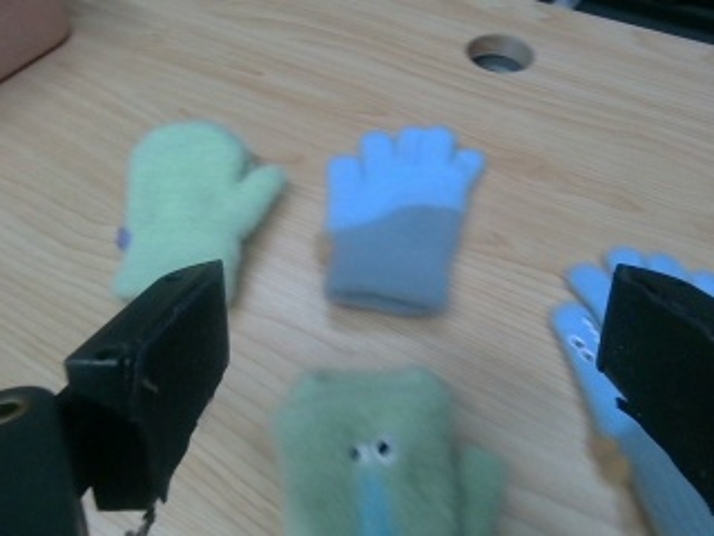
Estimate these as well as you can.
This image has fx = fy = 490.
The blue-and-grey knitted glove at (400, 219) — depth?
around 249 millimetres
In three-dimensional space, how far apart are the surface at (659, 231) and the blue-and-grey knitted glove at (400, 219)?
around 142 millimetres
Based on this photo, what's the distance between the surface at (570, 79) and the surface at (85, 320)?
around 338 millimetres
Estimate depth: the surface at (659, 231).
around 259 millimetres
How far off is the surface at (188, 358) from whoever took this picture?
around 79 millimetres
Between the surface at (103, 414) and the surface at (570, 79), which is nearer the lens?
the surface at (103, 414)
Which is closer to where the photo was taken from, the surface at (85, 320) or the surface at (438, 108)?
the surface at (85, 320)
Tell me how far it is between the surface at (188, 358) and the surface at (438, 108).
around 282 millimetres
